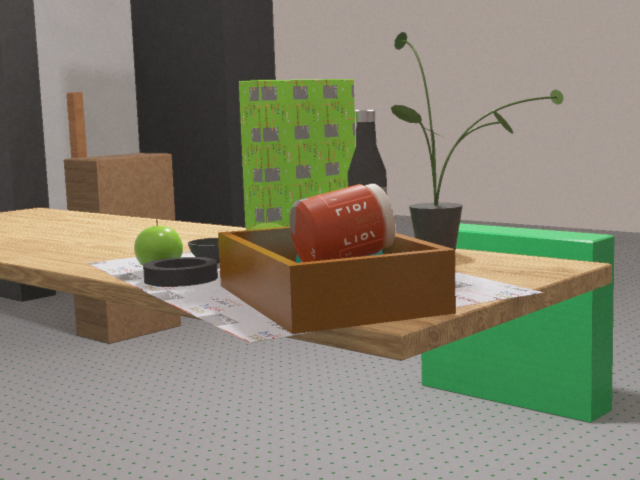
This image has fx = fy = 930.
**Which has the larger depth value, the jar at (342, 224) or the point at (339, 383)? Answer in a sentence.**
Of the jar at (342, 224) and the point at (339, 383), the one with the larger depth is the point at (339, 383).

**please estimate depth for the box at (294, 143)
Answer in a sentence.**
The box at (294, 143) lies at roughly 4.9 feet from the camera.

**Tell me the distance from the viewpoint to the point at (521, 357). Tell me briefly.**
The depth of the point at (521, 357) is 8.4 feet.

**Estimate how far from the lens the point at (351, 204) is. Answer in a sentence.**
The point at (351, 204) appears at a camera distance of 3.6 feet.

